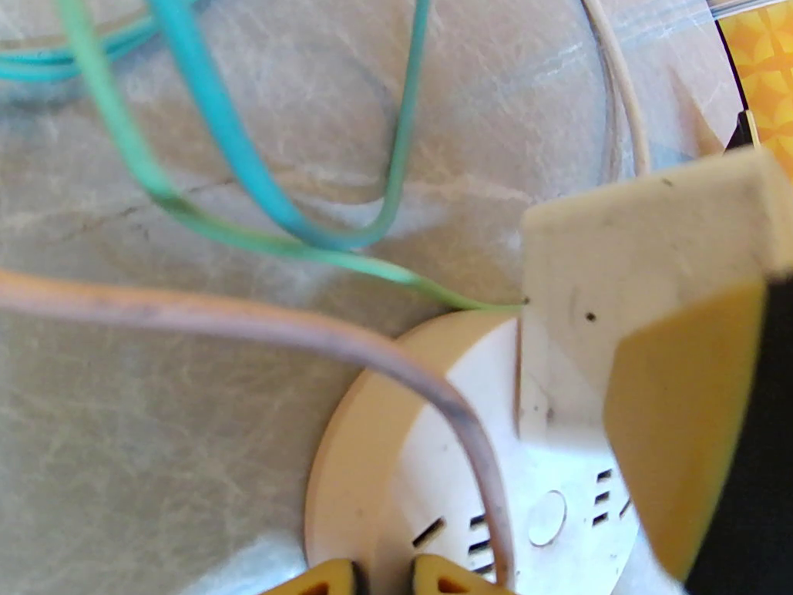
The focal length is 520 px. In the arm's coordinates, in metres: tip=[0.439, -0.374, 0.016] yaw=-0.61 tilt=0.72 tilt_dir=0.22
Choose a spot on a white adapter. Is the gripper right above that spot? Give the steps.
White adapter: at (618, 256)
Spot straight below the gripper: (329, 544)
Error right in the picture ≈ 0.033 m
Error up in the picture ≈ 0.055 m
Picture right, in the arm's axes = (cos(yaw), sin(yaw)) = (cos(-0.61), sin(-0.61)) = (0.820, -0.573)
Picture up, in the arm's axes = (-sin(yaw), cos(yaw)) = (0.573, 0.820)
Move = error right × picture right + error up × picture up = 0.033 × (0.820, -0.573) + 0.055 × (0.573, 0.820) = (0.059, 0.026) m
Goal = tip + move = (0.439, -0.374) + (0.059, 0.026) = (0.498, -0.348) m
Distance to move = √(0.059² + 0.026²) = 0.064 m
Lined up (within 0.02 m)? 0.064 ≥ 0.02, so no
